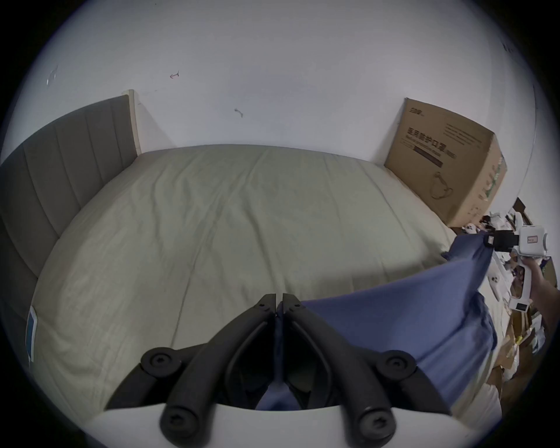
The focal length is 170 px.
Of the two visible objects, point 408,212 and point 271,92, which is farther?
point 271,92

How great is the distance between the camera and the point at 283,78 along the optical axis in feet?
1.851

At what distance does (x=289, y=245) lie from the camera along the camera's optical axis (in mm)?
305

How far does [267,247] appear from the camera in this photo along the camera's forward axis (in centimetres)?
29.4

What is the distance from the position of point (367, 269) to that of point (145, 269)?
40.2 cm

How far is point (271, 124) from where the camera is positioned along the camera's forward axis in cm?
71.8

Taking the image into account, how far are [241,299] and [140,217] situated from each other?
1.044 feet

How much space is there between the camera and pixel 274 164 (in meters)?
0.590

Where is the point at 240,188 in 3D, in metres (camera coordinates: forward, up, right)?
(0.432, 0.099, -0.107)

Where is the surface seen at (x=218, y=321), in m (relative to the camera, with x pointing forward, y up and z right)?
(0.188, -0.129, -0.082)

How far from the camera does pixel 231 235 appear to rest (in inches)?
11.99

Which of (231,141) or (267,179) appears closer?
(267,179)

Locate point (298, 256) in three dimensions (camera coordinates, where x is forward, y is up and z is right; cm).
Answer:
(28.7, -5.6, 3.2)

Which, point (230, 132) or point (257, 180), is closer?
point (257, 180)

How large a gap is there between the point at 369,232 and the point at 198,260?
1.223 feet

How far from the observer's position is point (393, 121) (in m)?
0.716

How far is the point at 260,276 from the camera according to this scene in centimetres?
24.9

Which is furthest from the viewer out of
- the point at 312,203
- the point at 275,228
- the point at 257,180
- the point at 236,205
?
the point at 257,180

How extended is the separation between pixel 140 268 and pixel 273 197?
13.26 inches

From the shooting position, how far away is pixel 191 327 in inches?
6.79

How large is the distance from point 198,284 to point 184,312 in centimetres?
4.9

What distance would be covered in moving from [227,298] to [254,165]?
1.534 ft

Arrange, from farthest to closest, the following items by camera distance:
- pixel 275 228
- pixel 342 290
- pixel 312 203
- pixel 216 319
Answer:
1. pixel 312 203
2. pixel 275 228
3. pixel 342 290
4. pixel 216 319
